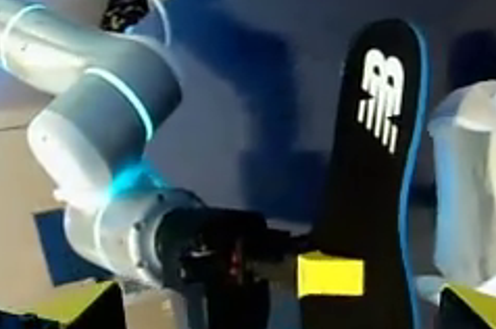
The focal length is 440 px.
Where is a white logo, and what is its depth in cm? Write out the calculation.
Position in the image: (382, 71)
Edge pixels: (377, 137), (385, 56)
Apparent size = √((385 − 377)² + (137 − 56)²) = 81 px
True size ≈ 4.8 cm
Depth = focal length × true size ÷ apparent size = 440 × 4.8 ÷ 81 = 26.1 cm
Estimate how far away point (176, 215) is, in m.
0.351
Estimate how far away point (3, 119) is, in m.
1.872
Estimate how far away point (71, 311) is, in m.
0.084
